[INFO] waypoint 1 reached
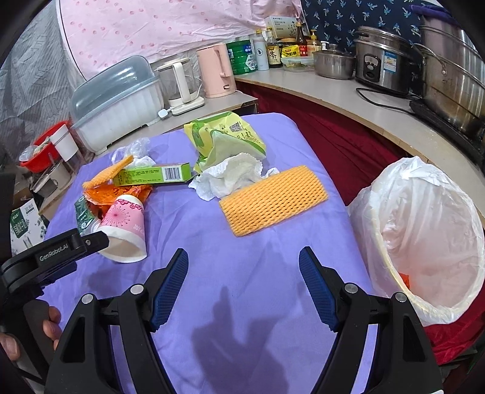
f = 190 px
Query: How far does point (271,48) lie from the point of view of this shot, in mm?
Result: 711 millimeters
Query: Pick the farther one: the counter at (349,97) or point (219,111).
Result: point (219,111)
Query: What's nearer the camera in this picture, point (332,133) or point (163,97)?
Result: point (332,133)
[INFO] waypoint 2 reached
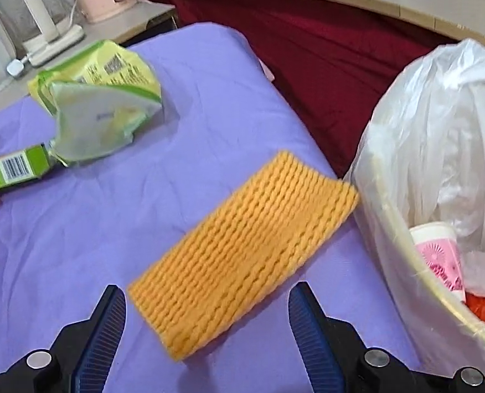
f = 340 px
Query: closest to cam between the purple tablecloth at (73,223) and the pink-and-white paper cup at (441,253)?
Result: the purple tablecloth
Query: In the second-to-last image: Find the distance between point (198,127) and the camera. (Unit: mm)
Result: 280 millimeters
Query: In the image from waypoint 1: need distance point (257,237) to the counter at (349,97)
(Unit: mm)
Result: 486 millimeters
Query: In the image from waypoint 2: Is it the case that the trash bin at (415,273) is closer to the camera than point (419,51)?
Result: yes
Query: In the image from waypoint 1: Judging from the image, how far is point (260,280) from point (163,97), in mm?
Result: 770 millimeters
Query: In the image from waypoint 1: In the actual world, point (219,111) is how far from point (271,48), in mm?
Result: 529 millimeters
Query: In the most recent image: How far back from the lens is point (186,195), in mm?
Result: 240 millimeters
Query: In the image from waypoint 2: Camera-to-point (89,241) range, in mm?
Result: 229 millimeters
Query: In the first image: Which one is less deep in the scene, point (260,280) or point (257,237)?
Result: point (260,280)
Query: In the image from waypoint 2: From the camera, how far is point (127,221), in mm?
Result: 233 millimeters
